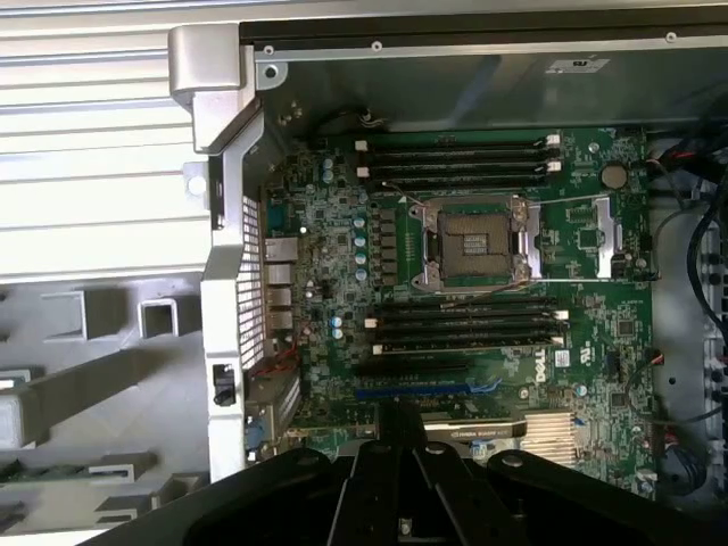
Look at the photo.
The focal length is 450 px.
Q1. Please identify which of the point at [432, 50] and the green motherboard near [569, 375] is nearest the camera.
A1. point at [432, 50]

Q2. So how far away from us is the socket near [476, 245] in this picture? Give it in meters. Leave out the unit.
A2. 0.355

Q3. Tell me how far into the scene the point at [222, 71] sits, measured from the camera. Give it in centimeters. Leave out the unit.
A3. 20.7

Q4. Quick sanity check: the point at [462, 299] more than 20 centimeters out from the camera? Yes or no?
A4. Yes.

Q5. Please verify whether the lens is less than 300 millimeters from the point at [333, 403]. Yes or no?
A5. No.

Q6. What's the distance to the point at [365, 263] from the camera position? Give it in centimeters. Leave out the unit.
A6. 35.9

